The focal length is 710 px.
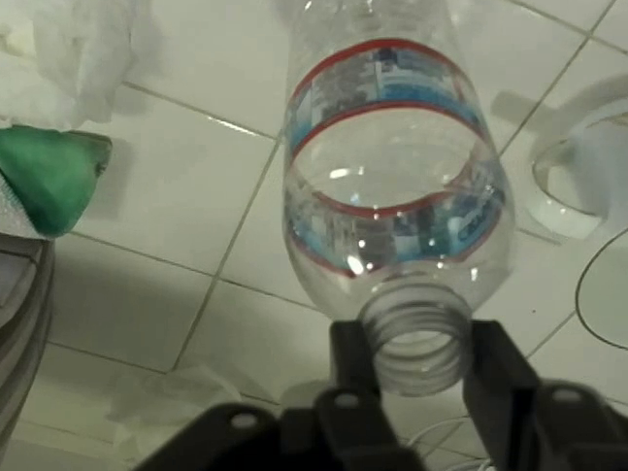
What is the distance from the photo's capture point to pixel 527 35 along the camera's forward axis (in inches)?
13.41

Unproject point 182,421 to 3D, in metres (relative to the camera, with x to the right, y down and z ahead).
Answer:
(-0.098, 0.140, 0.523)

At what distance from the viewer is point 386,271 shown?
178 mm

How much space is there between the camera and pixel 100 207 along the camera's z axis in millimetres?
417

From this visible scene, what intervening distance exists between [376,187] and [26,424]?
0.496 m

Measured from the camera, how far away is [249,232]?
0.429 m

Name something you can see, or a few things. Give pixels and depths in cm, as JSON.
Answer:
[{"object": "bottle", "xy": [390, 238], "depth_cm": 18.2}]

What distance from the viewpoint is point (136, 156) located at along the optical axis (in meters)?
0.393

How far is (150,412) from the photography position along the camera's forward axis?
522 millimetres

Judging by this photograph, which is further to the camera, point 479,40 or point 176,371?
point 176,371

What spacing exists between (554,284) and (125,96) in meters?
0.281

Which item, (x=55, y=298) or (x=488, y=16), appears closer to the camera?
(x=488, y=16)

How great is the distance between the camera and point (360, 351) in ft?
0.490

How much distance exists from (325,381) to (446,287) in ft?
1.206

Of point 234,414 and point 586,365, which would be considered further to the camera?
point 586,365

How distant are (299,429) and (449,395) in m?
0.434

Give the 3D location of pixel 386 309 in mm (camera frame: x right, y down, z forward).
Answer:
(17, 18, 168)

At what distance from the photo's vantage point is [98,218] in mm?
422
